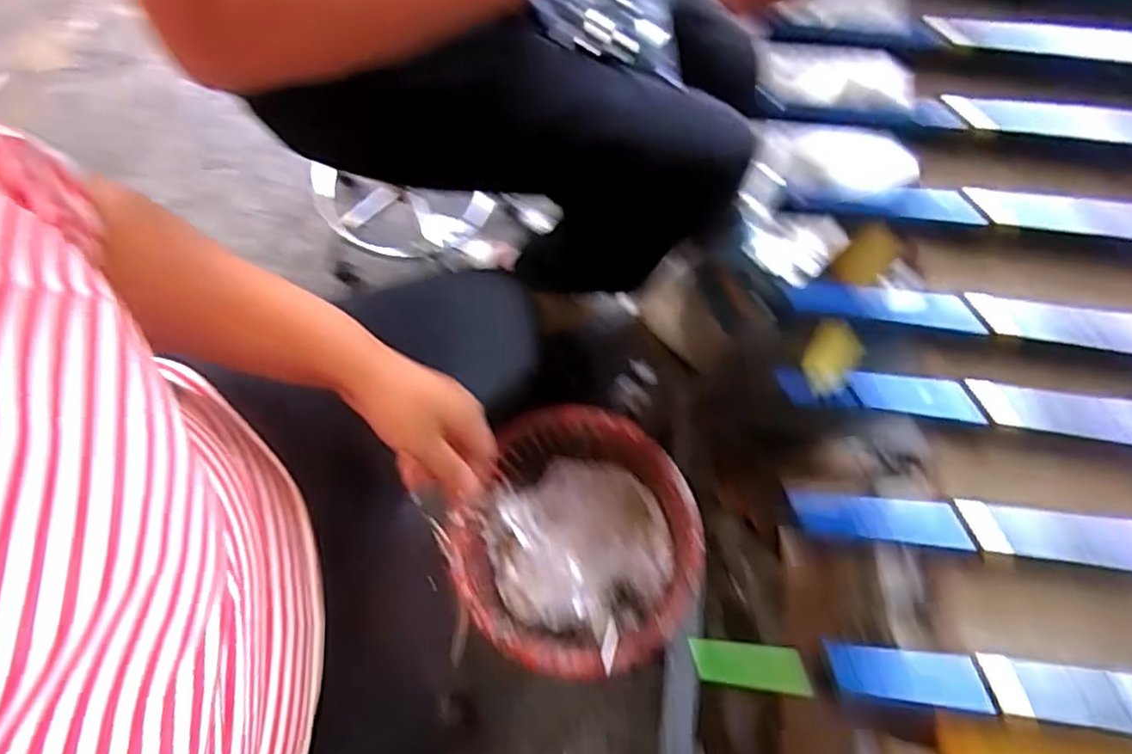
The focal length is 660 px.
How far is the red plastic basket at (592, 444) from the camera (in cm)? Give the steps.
Endpoints: (573, 405), (573, 680)
Real size ~ 33.3 cm
Size in the image = 680 - 405 = 275 px
Depth = focal length * real size / size in the image = 660 * 33.3 / 275 = 79.9 cm
